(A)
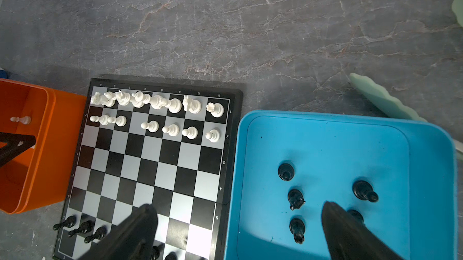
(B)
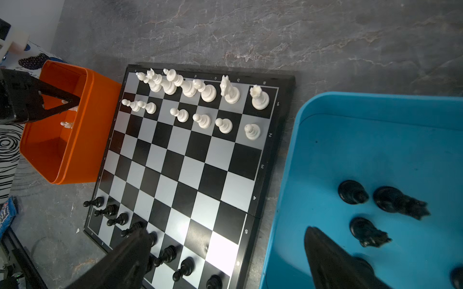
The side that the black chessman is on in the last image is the right.
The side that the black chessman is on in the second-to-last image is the left.
